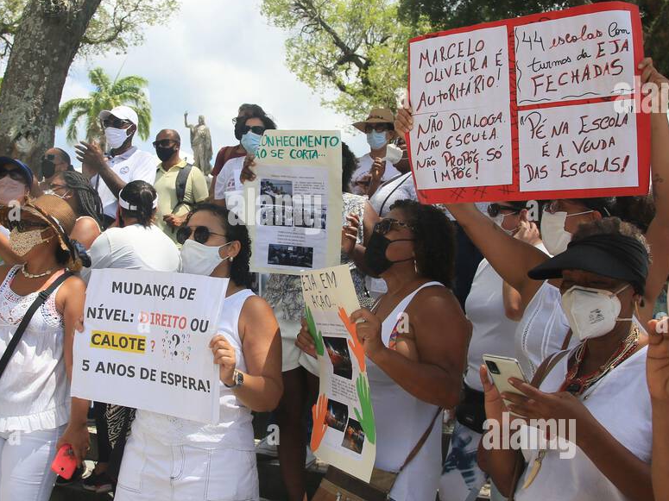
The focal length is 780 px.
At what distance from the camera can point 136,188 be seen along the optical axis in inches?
173

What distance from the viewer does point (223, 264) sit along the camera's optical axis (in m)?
3.56

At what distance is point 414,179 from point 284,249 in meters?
0.79

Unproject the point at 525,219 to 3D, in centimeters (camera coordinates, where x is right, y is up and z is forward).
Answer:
(92, 15, 386)

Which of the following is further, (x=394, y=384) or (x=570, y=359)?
(x=394, y=384)

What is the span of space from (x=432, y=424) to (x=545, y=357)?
1.90 ft

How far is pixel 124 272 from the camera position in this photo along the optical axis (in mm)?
3416

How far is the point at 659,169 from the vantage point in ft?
10.2

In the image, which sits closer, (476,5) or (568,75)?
(568,75)

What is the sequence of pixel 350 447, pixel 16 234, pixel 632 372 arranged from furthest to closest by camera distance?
pixel 16 234 > pixel 350 447 > pixel 632 372

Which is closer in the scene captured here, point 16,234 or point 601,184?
point 601,184

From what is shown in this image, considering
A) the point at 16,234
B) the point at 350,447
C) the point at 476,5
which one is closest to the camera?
the point at 350,447

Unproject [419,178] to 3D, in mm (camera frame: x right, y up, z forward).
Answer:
(368, 319, 3463)

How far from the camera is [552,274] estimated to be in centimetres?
251

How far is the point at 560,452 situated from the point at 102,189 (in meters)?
4.94

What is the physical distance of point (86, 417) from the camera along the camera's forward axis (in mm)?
3497

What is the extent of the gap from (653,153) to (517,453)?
1293 millimetres

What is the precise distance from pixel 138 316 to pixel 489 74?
183cm

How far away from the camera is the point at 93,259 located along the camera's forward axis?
428 centimetres

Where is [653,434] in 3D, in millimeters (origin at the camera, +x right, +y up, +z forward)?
(827, -479, 2095)

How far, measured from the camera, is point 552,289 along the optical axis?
3404 millimetres

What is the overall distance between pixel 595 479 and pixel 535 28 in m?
1.85

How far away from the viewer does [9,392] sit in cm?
355
